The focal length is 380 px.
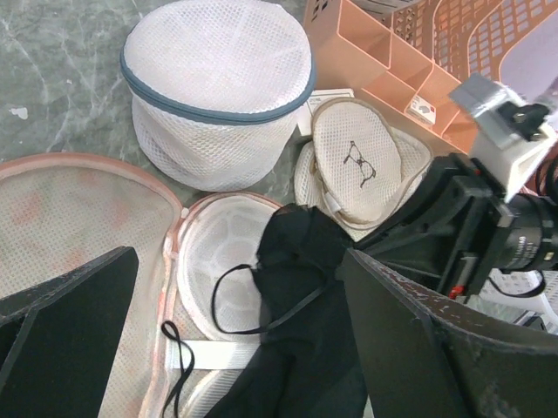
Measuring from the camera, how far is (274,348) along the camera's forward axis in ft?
0.99

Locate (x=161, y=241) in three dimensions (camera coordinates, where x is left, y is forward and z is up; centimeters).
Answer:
(10.9, 34.0, -3.0)

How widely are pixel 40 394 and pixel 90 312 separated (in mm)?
28

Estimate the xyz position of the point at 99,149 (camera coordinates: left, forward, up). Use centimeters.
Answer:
(16.5, 33.5, 5.5)

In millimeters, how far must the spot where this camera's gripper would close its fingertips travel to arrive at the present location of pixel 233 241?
233

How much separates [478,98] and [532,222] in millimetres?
96

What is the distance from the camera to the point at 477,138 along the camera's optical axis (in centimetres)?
27.2

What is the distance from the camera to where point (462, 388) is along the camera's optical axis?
0.218ft

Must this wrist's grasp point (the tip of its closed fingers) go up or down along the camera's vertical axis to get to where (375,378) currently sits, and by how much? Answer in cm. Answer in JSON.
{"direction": "down", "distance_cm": 3.1}

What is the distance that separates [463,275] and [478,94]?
124mm

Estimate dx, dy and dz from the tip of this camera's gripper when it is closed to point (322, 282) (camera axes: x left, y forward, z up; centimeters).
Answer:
(-4.9, 14.4, -3.8)

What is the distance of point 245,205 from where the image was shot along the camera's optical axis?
38.0cm

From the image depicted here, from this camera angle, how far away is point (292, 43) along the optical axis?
1.077 ft

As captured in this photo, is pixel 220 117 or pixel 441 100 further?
pixel 441 100

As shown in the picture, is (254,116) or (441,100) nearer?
(254,116)

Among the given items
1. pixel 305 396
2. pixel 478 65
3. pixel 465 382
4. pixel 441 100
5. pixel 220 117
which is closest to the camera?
pixel 465 382

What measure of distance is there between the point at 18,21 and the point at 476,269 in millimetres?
434

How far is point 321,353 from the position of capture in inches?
11.51

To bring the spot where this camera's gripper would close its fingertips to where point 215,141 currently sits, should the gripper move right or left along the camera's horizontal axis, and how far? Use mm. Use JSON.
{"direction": "left", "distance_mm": 32}

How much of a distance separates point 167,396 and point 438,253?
0.23 meters

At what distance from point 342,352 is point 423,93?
419 millimetres

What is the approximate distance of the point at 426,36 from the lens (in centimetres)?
66.9

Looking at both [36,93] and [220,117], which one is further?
[36,93]

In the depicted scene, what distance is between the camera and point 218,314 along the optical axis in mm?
337

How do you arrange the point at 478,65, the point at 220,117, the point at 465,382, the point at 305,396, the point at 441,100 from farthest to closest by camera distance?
the point at 478,65 > the point at 441,100 > the point at 305,396 > the point at 220,117 > the point at 465,382

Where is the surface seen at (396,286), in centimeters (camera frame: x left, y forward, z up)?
(-3.1, 10.3, -2.1)

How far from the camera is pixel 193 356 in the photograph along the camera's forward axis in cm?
30.8
